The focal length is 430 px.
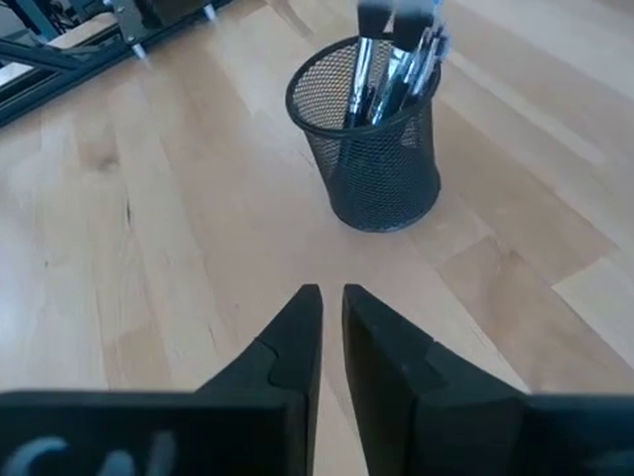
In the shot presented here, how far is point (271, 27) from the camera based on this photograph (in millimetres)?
525

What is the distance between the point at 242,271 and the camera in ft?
1.080

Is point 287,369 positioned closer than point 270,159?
Yes

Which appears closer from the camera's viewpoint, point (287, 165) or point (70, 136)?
point (287, 165)

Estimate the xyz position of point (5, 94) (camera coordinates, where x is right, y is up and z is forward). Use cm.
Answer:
(-47.4, 21.9, 61.9)

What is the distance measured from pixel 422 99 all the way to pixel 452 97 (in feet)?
0.524

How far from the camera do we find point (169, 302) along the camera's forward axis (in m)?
0.332

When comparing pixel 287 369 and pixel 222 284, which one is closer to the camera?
pixel 287 369

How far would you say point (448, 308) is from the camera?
0.271 m

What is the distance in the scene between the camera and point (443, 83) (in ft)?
1.261

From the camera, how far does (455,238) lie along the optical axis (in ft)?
0.973

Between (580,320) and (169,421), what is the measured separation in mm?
269

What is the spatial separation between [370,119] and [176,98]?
12.27 inches

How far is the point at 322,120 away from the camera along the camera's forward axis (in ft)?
0.943

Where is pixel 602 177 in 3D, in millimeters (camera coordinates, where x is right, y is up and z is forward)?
(190, 40, 292)

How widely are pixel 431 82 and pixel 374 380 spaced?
193 millimetres

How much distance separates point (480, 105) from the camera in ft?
1.174
